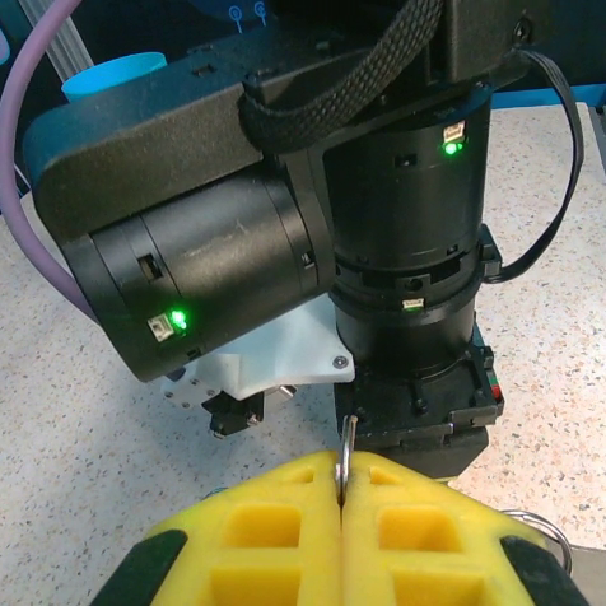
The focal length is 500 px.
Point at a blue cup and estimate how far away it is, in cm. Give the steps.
Position in the image: (97, 78)
Endpoints: (64, 91), (161, 54)
Apparent size = √((161 − 64)² + (91 − 54)²) = 104 px
Physical size ≈ 8.0 cm
Depth = focal length × physical size / apparent size = 500 × 8.0 / 104 = 38.5 cm
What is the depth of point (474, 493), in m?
0.258
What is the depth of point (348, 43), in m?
0.111
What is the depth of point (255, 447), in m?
0.306
